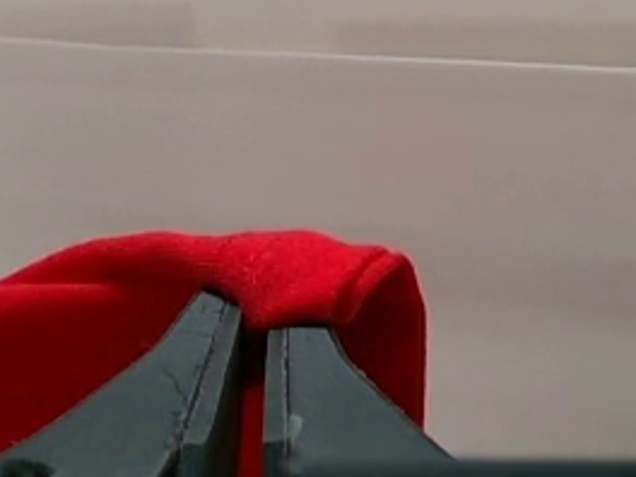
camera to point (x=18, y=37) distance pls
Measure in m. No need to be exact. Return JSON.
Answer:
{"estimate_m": 0.98}
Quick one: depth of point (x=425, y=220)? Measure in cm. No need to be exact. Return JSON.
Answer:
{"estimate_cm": 88}
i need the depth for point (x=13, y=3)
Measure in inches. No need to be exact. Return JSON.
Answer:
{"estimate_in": 38}
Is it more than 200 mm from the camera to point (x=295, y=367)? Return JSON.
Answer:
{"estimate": false}
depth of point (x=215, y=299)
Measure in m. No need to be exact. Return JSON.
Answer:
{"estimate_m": 0.13}
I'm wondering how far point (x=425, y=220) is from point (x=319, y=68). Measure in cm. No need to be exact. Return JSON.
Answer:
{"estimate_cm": 17}
